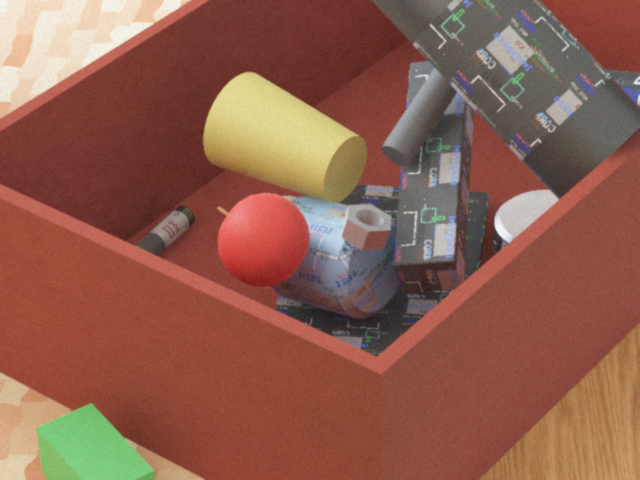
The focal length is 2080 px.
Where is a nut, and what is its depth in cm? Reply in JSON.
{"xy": [366, 227], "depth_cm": 148.3}
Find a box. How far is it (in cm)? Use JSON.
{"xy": [435, 199], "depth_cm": 154.0}
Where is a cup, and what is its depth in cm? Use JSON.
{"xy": [282, 140], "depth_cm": 154.3}
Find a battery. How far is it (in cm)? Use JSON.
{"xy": [167, 231], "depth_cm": 166.5}
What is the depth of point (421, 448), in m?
1.358
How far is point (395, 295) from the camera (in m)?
1.595
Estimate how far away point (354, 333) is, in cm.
155.9
